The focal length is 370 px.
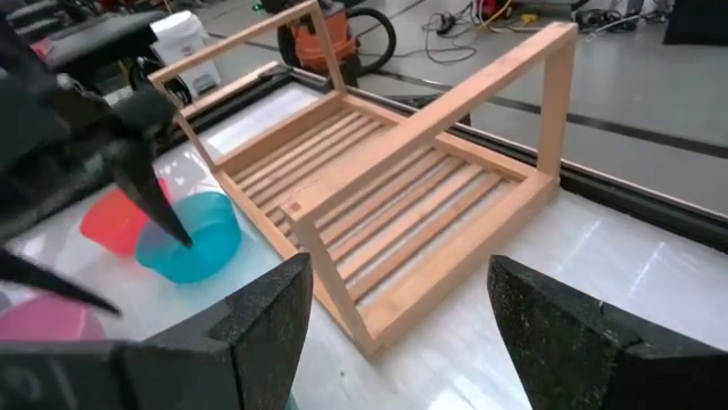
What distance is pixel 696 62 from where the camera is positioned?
2.005m

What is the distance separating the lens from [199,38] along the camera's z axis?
152.41 inches

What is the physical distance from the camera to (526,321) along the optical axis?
84 millimetres

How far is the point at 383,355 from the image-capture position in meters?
0.309

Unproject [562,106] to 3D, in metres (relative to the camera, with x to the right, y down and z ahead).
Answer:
(0.166, -0.087, 0.315)

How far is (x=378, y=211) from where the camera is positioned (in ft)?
1.438

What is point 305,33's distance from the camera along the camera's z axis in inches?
126.55

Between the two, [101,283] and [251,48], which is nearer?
[101,283]

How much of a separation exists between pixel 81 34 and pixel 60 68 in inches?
9.86

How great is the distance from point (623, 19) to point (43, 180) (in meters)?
3.219

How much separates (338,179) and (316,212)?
2.3cm

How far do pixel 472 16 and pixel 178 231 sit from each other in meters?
3.745

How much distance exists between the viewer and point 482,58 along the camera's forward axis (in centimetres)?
279.7

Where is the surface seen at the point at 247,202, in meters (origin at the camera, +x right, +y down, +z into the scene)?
(-0.158, -0.007, 0.478)

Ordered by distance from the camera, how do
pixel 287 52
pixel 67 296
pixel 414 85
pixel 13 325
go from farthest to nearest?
pixel 287 52
pixel 414 85
pixel 13 325
pixel 67 296

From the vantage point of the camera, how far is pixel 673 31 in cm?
218.0

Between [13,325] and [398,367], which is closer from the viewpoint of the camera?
[398,367]
